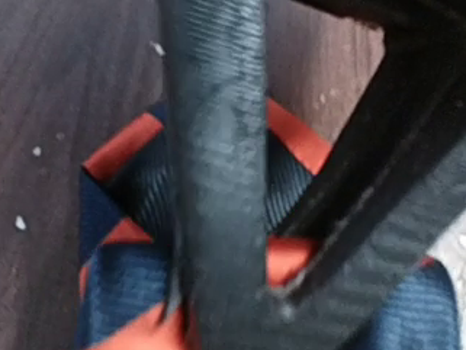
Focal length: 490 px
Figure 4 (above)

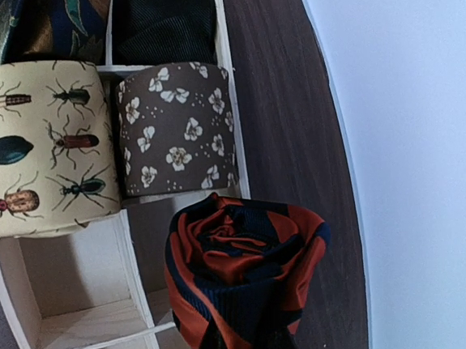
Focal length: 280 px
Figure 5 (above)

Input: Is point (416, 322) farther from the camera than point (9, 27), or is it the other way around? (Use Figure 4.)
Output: point (9, 27)
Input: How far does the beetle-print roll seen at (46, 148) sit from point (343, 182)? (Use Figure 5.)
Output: 0.304 meters
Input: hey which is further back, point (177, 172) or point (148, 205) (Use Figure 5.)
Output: point (148, 205)
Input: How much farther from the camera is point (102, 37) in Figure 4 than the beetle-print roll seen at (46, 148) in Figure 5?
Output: 0.053 meters
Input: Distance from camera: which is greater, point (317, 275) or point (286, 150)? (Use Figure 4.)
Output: point (286, 150)
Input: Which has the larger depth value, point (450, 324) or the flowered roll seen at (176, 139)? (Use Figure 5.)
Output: point (450, 324)
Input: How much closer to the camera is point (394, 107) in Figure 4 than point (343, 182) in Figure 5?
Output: 0.241 meters
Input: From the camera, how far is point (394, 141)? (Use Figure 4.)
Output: 0.068 meters
